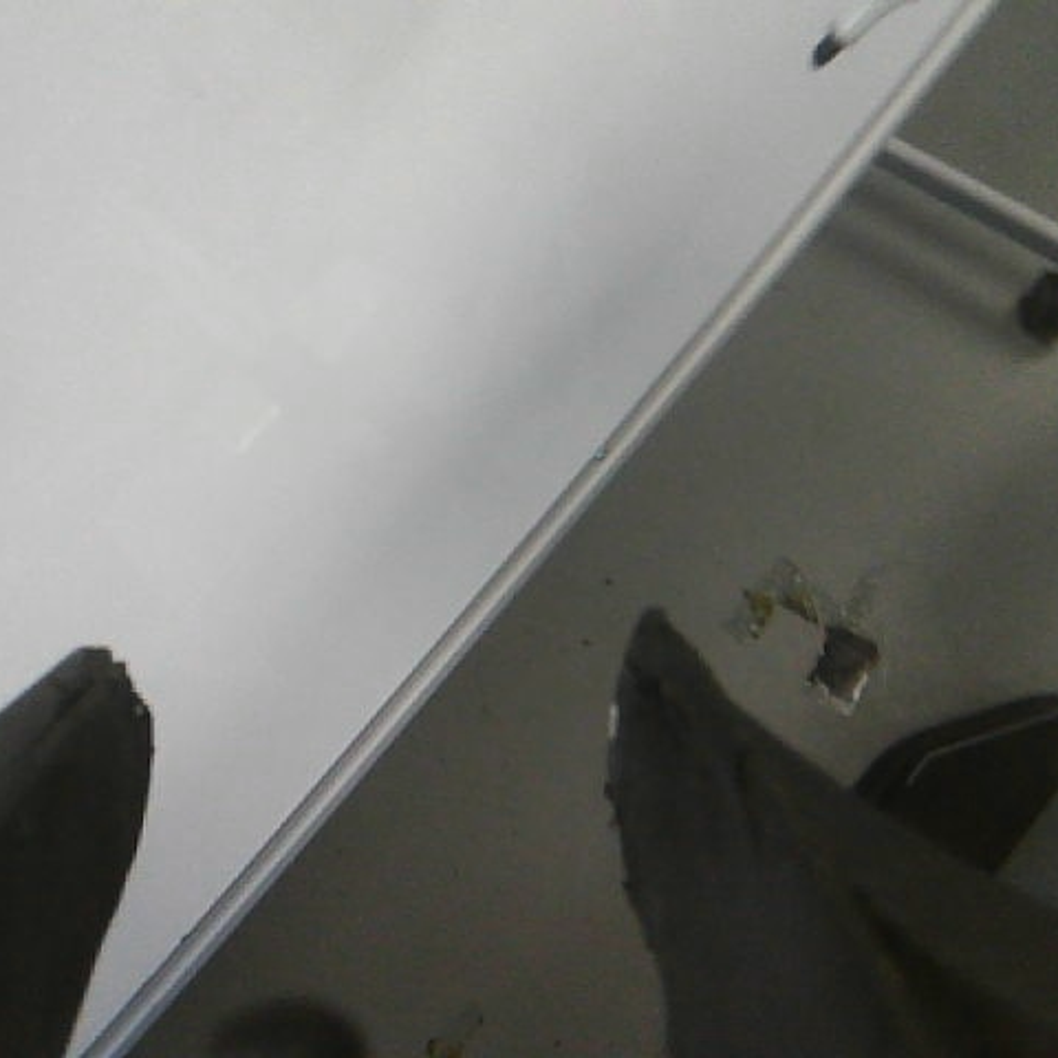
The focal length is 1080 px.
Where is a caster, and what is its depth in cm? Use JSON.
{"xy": [1050, 298], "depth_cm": 115.0}
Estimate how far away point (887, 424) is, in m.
1.145
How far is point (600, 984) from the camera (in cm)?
101.8
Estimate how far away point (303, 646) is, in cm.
41.9
